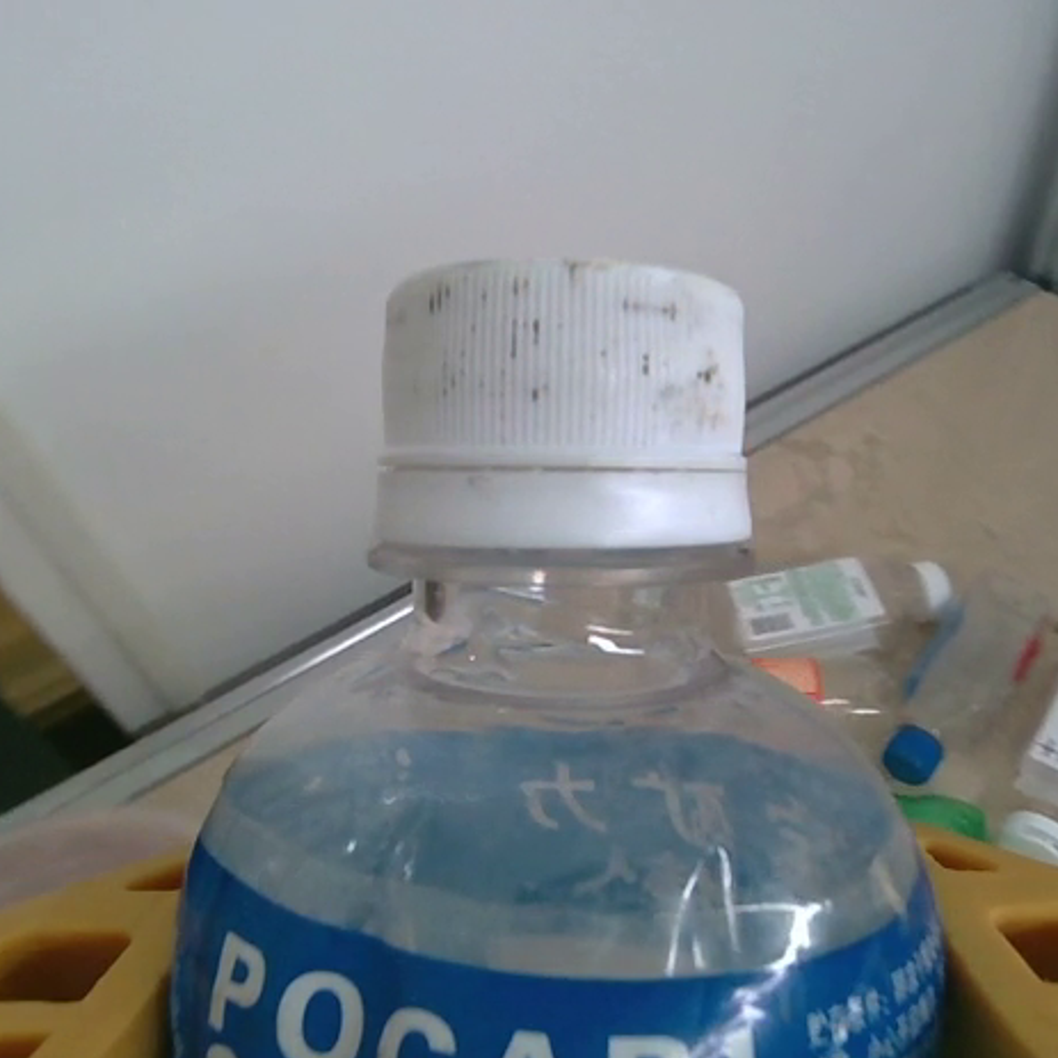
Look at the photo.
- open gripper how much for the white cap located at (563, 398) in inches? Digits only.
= 0.9
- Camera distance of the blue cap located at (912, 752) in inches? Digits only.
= 20.5
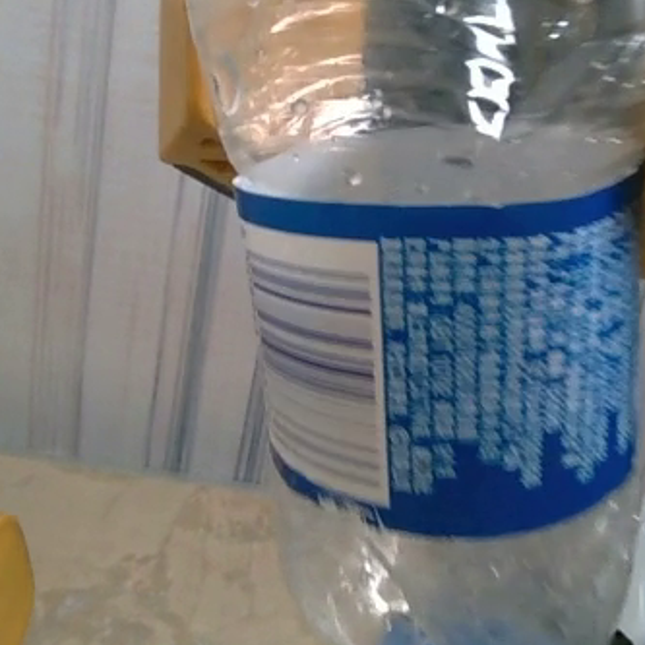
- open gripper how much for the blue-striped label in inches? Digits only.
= 1.7
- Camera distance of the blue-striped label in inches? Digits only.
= 3.2
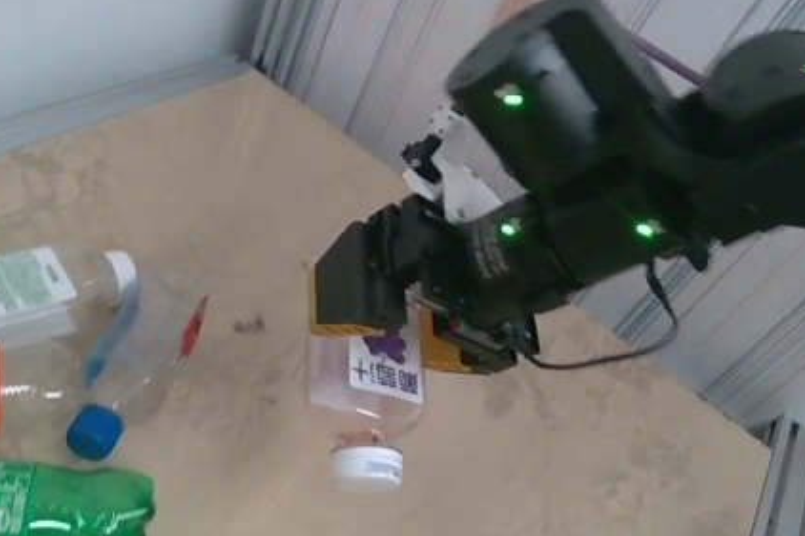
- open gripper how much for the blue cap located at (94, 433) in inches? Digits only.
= 1.2
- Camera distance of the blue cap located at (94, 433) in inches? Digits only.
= 17.8
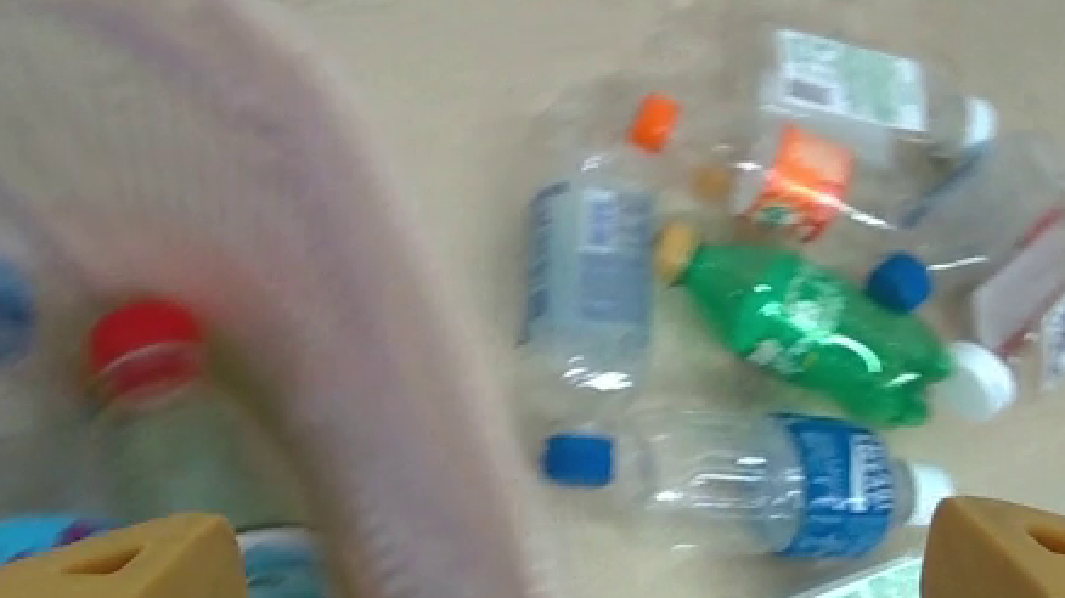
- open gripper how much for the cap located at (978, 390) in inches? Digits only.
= 1.3
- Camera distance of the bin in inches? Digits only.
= 7.5
